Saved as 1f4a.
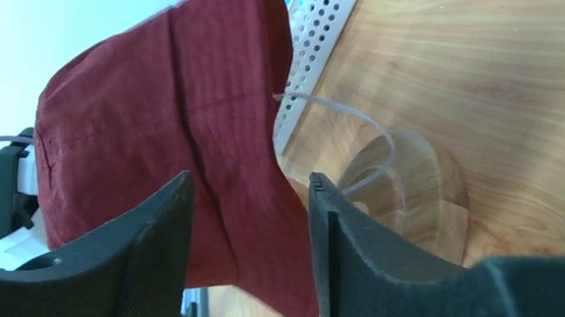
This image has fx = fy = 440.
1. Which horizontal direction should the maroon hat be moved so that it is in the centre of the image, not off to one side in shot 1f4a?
right
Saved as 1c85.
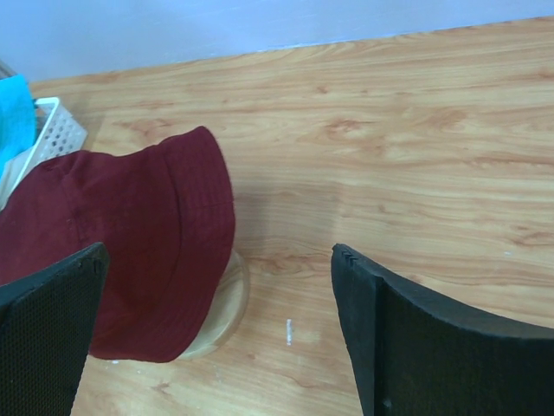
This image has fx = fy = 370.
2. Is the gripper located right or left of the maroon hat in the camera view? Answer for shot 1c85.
right
